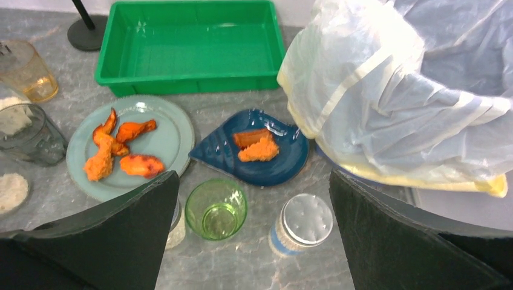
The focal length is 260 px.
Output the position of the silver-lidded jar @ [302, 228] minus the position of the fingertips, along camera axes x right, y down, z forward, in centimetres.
(5.3, 7.4, 13.9)

